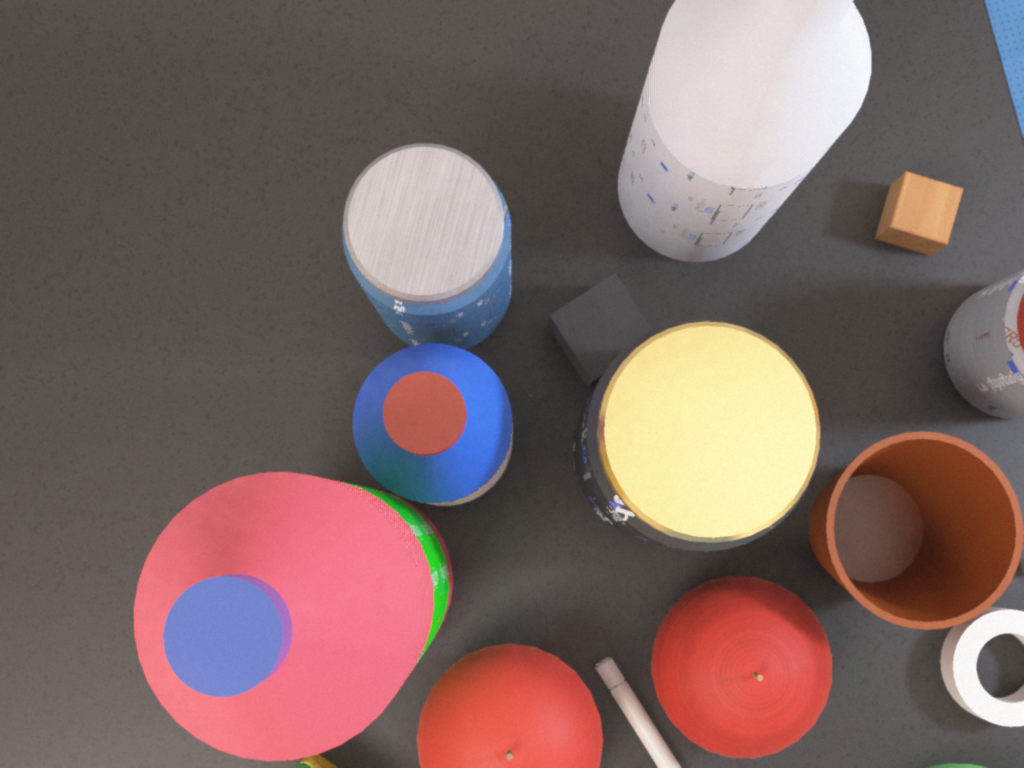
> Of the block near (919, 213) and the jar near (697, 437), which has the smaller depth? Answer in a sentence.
Of the two, the block near (919, 213) and the jar near (697, 437), the one nearest the camera is the jar.
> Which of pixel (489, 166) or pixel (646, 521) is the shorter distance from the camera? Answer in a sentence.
Comparing pixel (489, 166) with pixel (646, 521), the nearer to the camera is pixel (646, 521).
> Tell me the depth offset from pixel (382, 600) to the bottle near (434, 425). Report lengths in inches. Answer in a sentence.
The bottle near (434, 425) is farther from the camera than pixel (382, 600) by 3.5 in.
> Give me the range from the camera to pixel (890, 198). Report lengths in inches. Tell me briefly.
Pixel (890, 198) lies at roughly 26.1 in from the camera.
